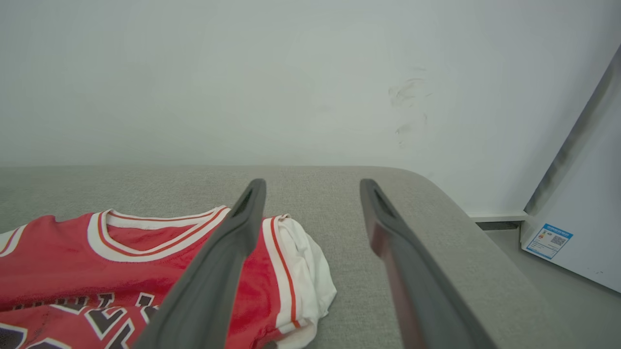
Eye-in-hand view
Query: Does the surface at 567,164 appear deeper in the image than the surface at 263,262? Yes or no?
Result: Yes.
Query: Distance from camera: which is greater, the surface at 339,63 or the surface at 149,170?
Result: surface at 339,63
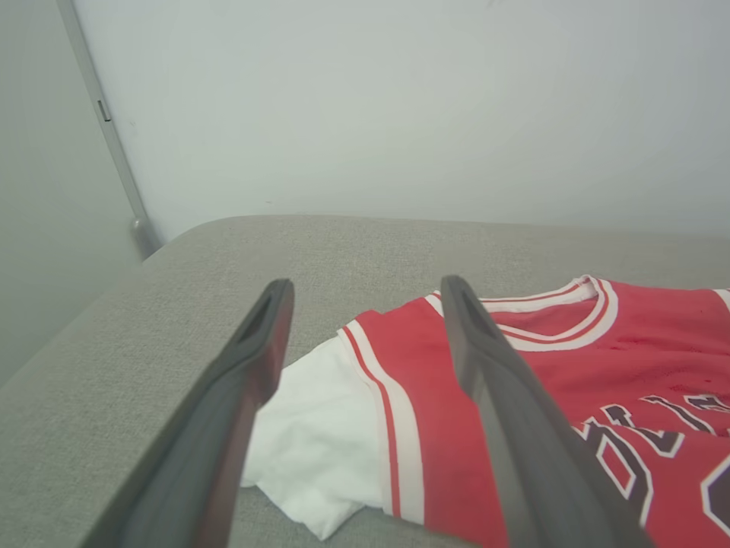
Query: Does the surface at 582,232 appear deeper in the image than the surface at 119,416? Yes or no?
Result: Yes.
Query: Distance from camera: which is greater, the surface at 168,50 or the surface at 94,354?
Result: surface at 168,50
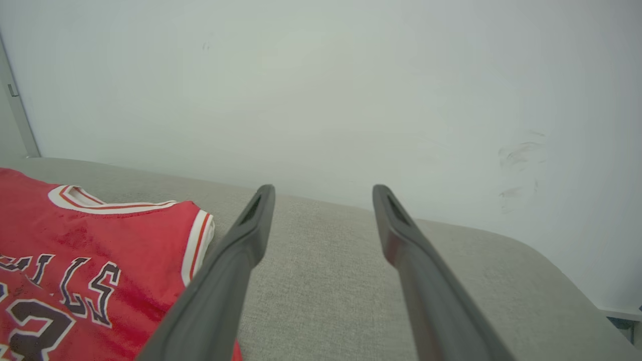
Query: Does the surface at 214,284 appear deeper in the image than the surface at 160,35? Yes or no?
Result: No.
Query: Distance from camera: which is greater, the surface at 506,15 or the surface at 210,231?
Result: surface at 506,15
